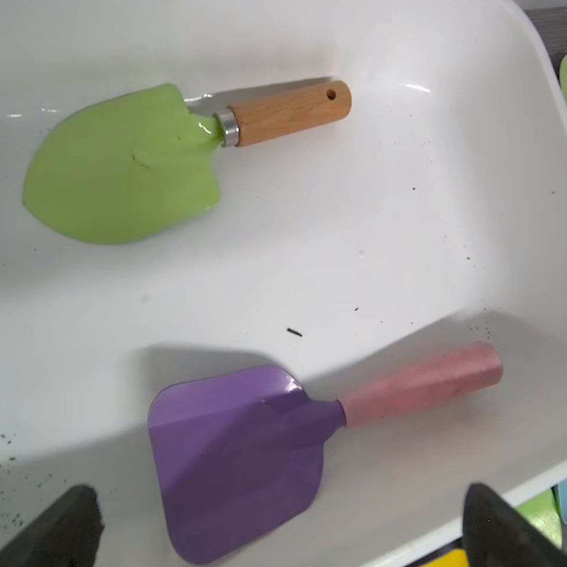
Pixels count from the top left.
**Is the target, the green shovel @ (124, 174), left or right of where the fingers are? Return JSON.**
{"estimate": "left"}

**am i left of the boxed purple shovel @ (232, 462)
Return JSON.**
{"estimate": false}

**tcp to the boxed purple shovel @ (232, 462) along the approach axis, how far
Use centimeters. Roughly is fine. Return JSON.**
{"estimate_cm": 7}

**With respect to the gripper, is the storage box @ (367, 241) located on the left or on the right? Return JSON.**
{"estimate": "right"}

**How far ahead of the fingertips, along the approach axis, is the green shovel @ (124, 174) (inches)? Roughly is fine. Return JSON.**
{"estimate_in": 5}

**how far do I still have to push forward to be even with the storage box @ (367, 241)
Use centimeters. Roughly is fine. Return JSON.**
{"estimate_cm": 17}

